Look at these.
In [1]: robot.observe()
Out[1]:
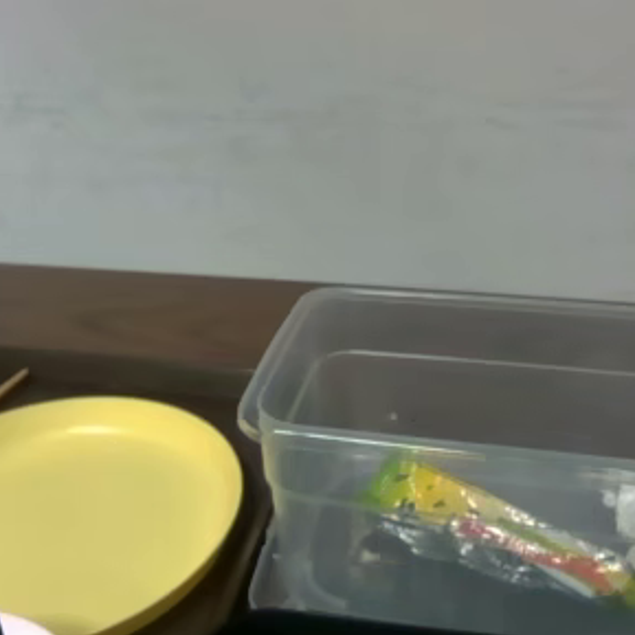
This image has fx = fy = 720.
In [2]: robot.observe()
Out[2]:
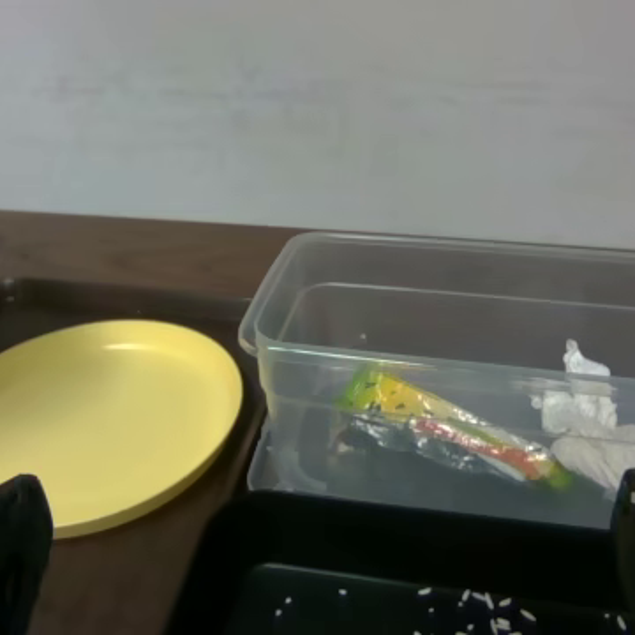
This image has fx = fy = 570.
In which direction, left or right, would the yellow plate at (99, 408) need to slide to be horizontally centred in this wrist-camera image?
Right.
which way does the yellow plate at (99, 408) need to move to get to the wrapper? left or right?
Right.
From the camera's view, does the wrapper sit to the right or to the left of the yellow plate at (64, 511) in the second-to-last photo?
Right.
